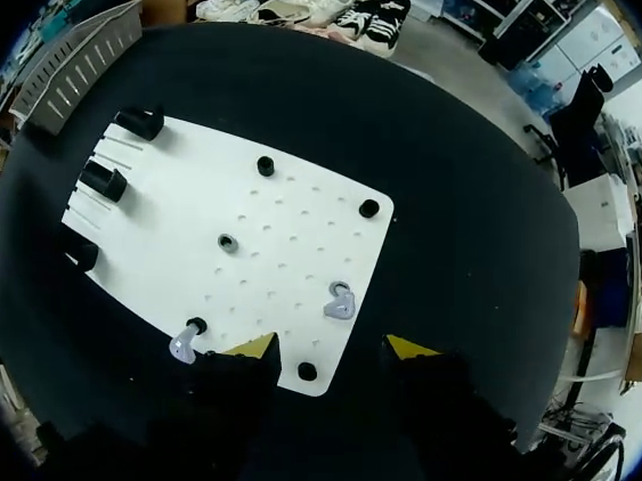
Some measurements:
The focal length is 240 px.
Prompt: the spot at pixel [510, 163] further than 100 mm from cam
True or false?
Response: True.

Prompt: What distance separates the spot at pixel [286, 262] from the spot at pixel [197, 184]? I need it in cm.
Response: 9.1 cm.

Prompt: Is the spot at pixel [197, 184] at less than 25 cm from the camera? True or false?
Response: True.

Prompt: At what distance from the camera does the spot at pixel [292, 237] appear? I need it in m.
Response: 0.164 m.

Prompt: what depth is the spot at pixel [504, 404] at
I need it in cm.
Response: 16.8 cm.

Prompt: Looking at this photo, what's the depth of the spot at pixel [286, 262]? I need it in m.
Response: 0.161 m.

